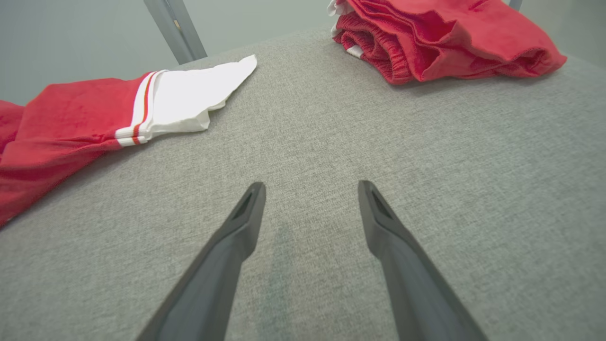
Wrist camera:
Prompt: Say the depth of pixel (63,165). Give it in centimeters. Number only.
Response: 15.7

